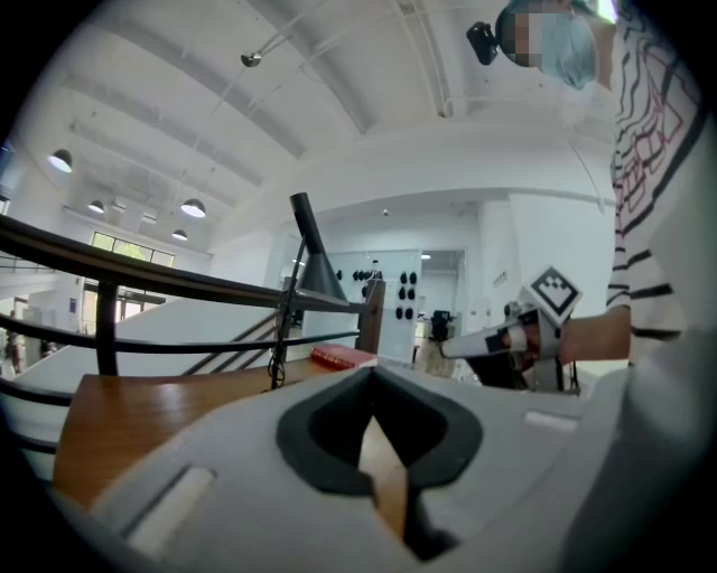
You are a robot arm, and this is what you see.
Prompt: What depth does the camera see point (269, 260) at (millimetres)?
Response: 3363 millimetres.

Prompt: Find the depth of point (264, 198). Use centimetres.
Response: 361.2 centimetres.

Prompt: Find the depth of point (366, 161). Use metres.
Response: 2.220 metres.

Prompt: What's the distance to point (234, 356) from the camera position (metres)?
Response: 1.641 metres.

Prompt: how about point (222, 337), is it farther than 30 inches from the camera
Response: Yep.

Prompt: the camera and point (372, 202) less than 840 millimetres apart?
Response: Nope.

